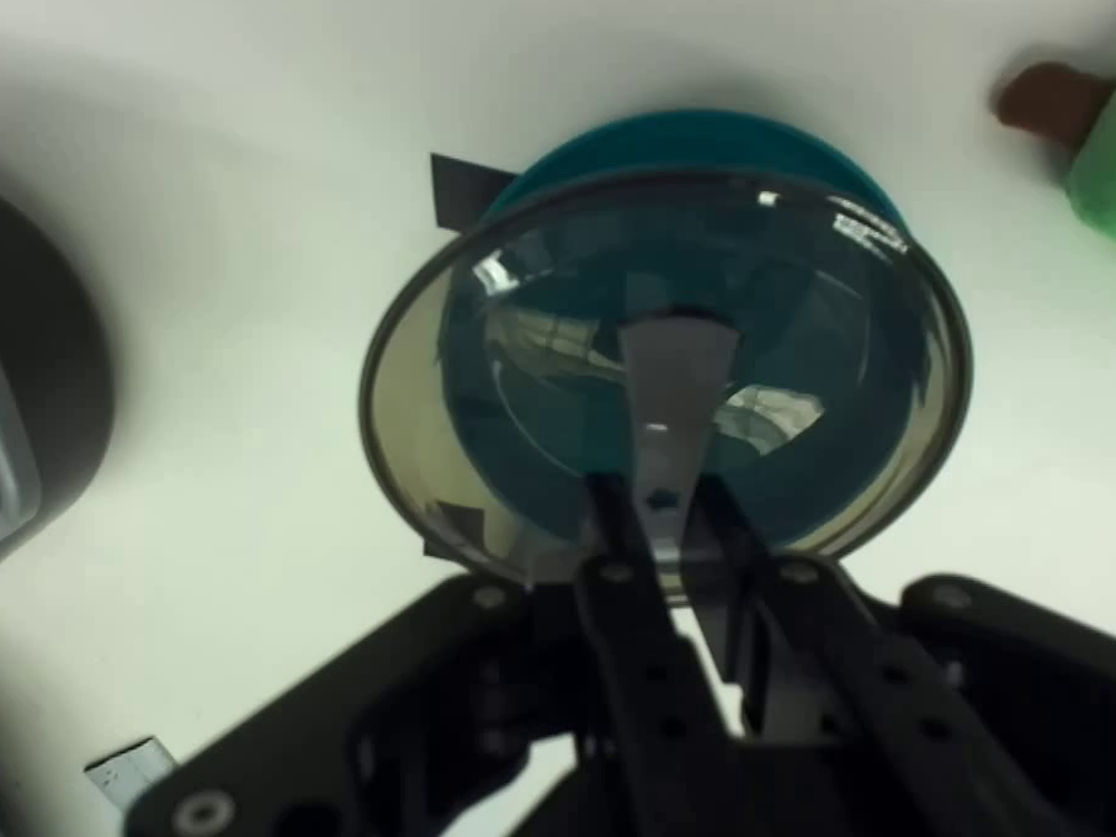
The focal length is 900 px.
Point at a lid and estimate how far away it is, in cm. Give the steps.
Location: (493, 397)
Opposite edges: (361, 398), (966, 343)
Span in the image = sqrt((966 - 361)^2 + (398 - 343)^2) = 607 px
Actual span: about 11.6 cm
Depth = focal length * actual span / span in the image = 900 * 11.6 / 607 = 17.2 cm
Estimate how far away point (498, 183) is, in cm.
23.2
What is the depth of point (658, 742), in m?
0.087
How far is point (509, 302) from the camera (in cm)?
17.3
